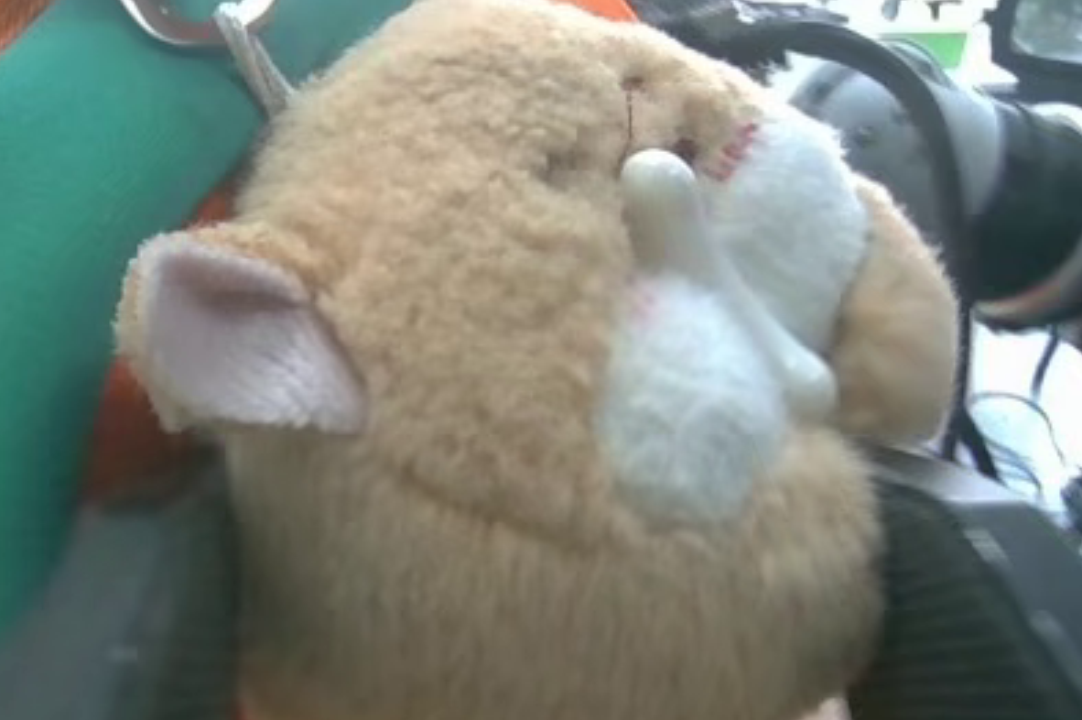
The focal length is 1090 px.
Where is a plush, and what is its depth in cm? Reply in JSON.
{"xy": [539, 471], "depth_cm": 7.9}
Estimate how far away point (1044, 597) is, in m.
0.069
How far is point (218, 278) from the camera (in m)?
0.082
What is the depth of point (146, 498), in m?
0.083
